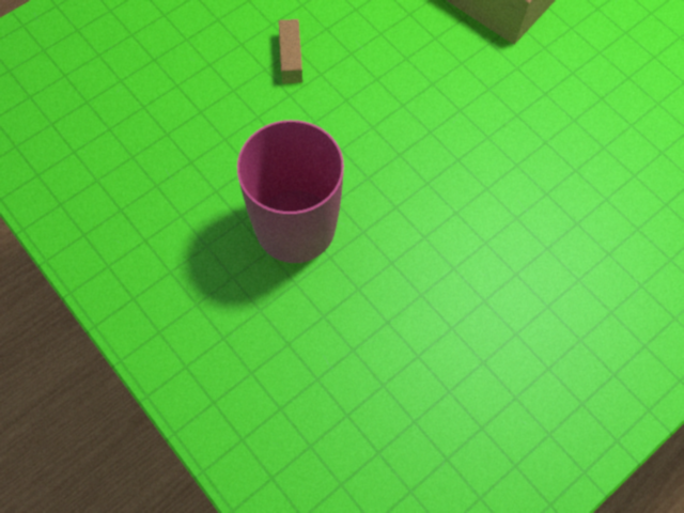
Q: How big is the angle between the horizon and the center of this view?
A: About 67 deg.
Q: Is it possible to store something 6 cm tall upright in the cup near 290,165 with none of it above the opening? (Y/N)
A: Y.
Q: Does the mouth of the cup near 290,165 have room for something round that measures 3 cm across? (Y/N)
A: Y.
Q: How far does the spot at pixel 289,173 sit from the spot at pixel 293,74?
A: About 10 cm.
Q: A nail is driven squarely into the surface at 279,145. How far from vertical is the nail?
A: About 88 deg.
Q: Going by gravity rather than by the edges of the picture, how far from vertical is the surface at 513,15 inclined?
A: About 0 deg.
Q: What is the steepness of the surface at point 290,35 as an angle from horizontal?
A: About 0 deg.
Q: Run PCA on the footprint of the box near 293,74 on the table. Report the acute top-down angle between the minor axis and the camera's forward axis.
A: About 86 deg.
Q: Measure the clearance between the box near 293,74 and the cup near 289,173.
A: About 10 cm.
